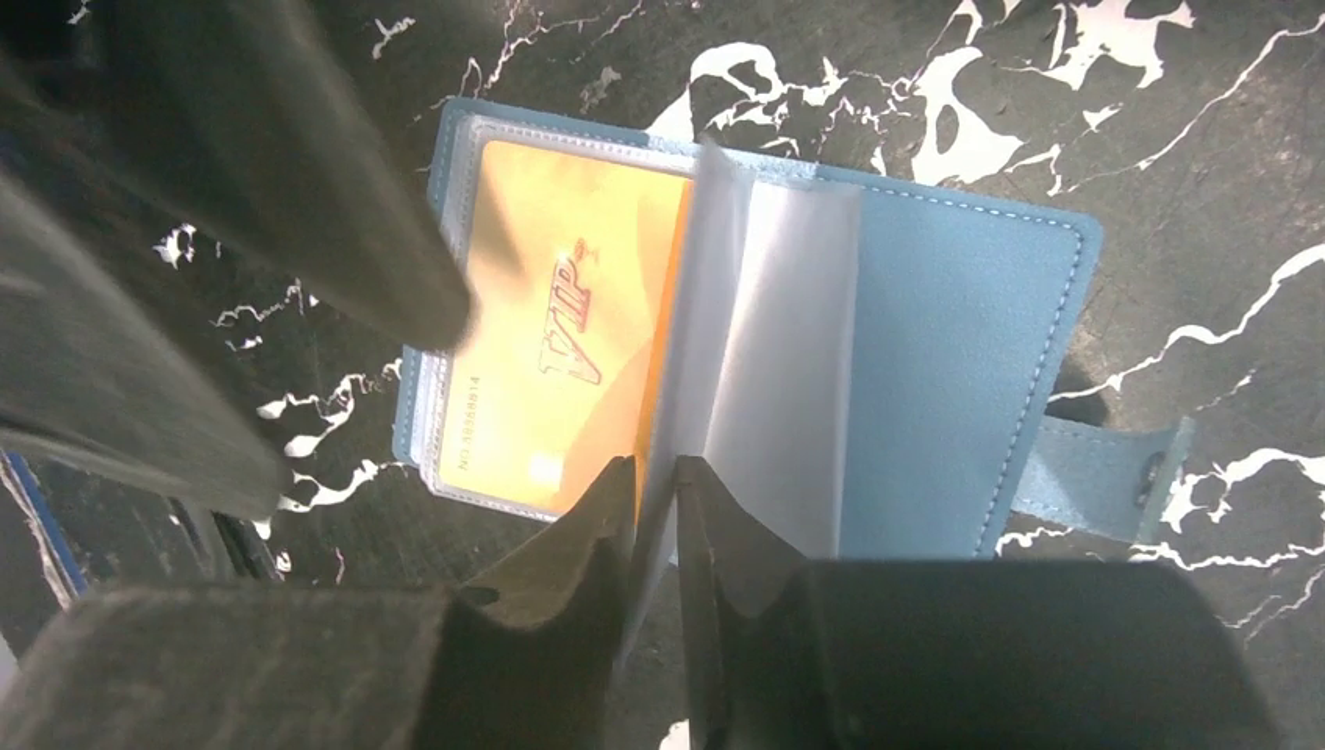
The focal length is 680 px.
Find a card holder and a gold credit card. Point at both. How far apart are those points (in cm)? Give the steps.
Card holder: pixel (932, 347), depth: about 14.8 cm
Gold credit card: pixel (577, 214), depth: about 15.7 cm
Difference in the image plane: about 8.5 cm
Depth difference = 15.7 - 14.8 = 0.9 cm
Total distance = sqrt(difference in the image plane^2 + depth difference^2) = sqrt(8.5^2 + 0.9^2) = 8.5 cm
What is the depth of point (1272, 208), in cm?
13.0
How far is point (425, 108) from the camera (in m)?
0.184
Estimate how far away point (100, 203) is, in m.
0.072
